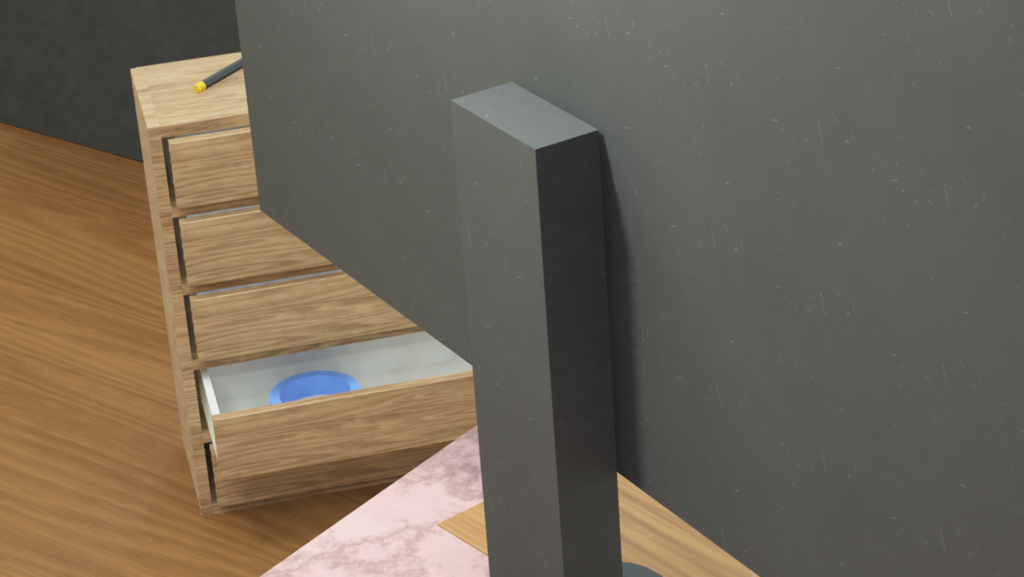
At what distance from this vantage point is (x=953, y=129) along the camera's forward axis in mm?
697

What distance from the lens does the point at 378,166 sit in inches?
40.24

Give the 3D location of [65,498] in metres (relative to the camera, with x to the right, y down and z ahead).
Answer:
(-0.489, 0.230, 2.823)

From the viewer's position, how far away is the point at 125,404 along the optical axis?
3.004 m

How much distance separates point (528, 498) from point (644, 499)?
257 millimetres

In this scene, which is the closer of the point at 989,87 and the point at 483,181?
the point at 989,87

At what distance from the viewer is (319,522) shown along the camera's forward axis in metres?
2.744

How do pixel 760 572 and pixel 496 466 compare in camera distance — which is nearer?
pixel 760 572

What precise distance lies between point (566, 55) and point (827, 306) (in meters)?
0.146

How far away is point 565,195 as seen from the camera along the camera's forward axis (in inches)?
33.95

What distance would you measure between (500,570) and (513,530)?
0.027 meters

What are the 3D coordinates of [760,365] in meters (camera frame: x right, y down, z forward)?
(0.079, 0.024, 0.818)

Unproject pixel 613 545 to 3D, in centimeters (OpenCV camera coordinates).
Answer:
(3.7, 9.3, 93.2)

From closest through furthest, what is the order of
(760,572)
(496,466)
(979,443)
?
(979,443), (760,572), (496,466)

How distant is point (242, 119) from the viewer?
2.586 meters

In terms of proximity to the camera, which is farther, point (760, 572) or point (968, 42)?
point (760, 572)

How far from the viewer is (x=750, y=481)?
0.844 m

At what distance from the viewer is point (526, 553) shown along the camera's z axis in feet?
3.101

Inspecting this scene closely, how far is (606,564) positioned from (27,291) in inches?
96.28

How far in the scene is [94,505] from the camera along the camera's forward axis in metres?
2.805

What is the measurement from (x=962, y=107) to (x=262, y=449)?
1.985 meters

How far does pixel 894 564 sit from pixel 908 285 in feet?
0.321

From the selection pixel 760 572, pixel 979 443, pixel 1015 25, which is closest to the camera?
pixel 1015 25
